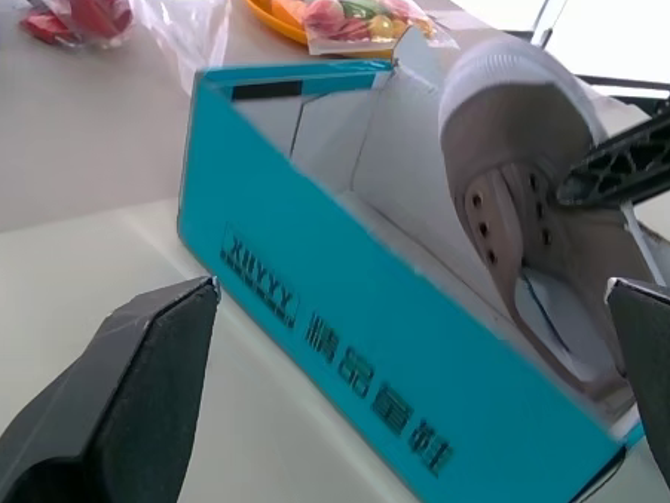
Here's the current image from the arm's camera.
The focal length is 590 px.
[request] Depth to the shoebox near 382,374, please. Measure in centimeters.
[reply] 23.2 centimeters.
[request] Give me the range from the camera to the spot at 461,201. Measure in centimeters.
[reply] 28.1 centimeters.
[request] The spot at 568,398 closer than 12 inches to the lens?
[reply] Yes.
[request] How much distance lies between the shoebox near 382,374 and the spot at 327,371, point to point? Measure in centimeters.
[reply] 3.2 centimeters.
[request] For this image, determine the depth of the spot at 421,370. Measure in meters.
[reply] 0.218 meters.
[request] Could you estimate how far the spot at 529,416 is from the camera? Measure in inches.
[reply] 7.5 inches.
